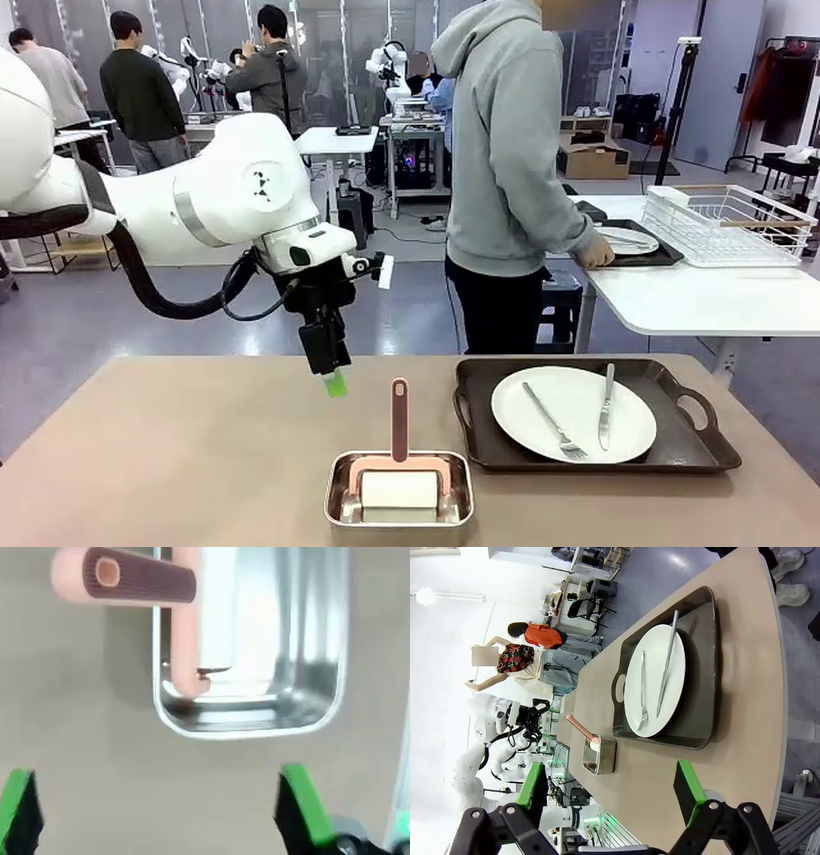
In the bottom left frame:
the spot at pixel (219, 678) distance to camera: 12.6 inches
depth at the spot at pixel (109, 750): 12.2 inches
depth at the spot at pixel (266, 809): 14.0 inches
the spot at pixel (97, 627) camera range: 11.4 inches
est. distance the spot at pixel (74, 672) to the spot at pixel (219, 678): 4.2 inches
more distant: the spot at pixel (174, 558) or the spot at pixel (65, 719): The spot at pixel (65, 719)
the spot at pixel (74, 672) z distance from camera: 11.5 inches
